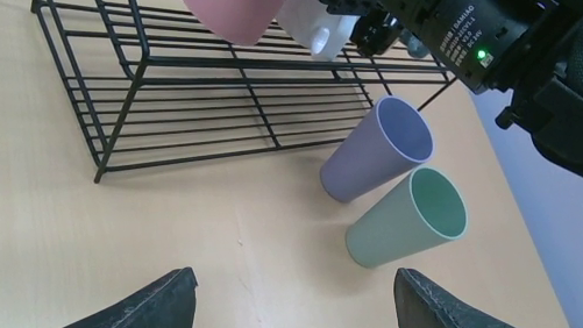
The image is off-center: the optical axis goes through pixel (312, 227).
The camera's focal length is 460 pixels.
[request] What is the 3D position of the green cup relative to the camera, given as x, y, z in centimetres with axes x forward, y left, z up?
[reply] (46.1, -9.7, 0.9)
